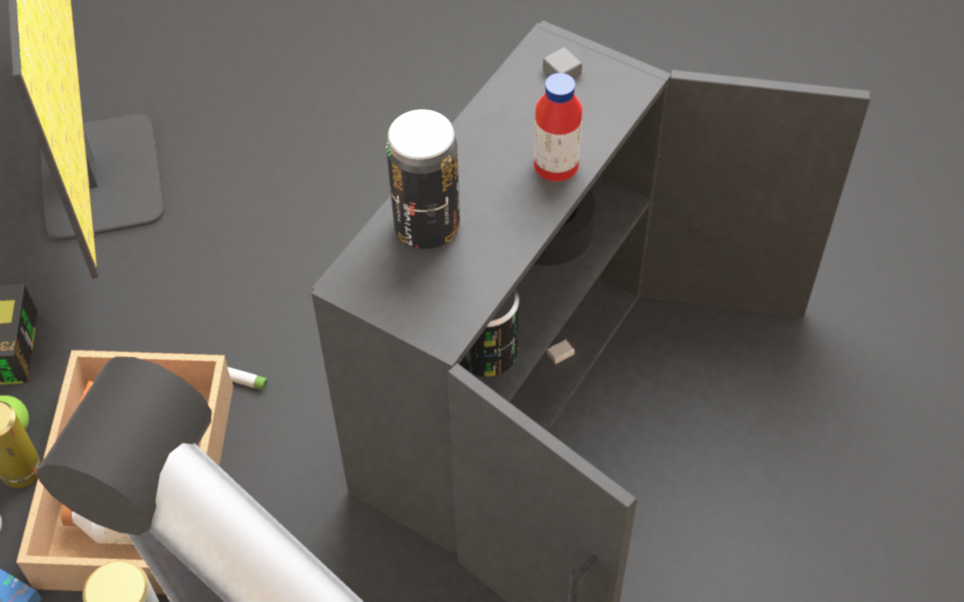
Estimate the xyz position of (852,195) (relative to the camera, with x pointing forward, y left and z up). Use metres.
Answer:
(2.072, -0.545, 0.155)

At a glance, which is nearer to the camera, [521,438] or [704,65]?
[521,438]

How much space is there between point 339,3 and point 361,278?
993 mm

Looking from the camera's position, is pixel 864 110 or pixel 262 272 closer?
pixel 864 110

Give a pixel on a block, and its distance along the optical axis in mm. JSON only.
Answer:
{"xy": [560, 351], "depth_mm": 1887}

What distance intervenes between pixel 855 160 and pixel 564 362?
578 mm

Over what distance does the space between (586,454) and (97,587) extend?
0.625 metres

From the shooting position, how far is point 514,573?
5.308 feet

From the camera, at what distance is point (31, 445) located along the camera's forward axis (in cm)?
177.3

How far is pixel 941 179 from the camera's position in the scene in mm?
2088

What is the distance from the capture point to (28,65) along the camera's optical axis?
1598 millimetres

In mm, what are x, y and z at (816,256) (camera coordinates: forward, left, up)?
(1831, -433, 58)

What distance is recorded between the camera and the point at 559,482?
1366mm

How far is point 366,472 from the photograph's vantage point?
170.9 centimetres

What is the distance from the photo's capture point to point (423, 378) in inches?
56.77

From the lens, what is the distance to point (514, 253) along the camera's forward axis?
1.470m

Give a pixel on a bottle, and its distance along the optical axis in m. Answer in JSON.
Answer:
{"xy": [557, 129], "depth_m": 1.460}

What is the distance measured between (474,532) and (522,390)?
11.45 inches

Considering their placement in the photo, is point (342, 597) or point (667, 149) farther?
point (667, 149)
